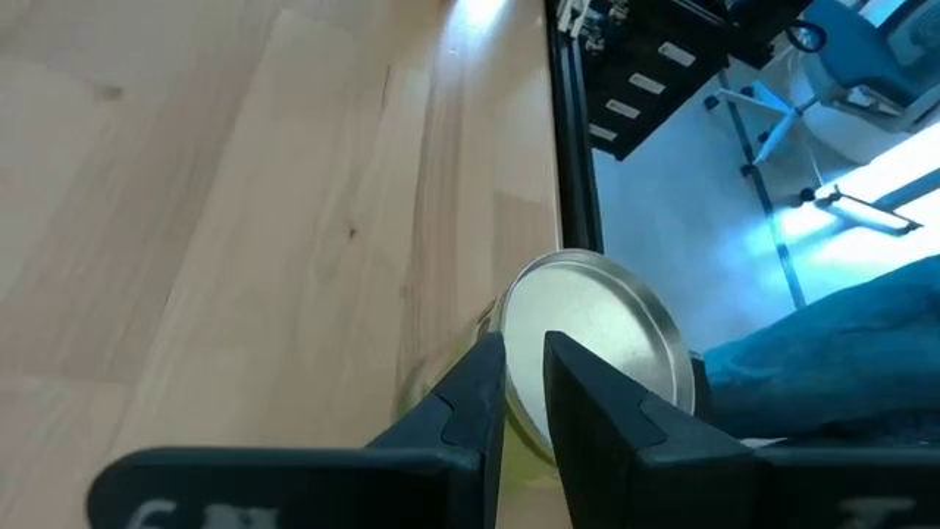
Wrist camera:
* **the can at 573,294 side-to-side offset:** 2.1 cm right.
* **tool tip to the can at 573,294 along axis:** 4.0 cm.
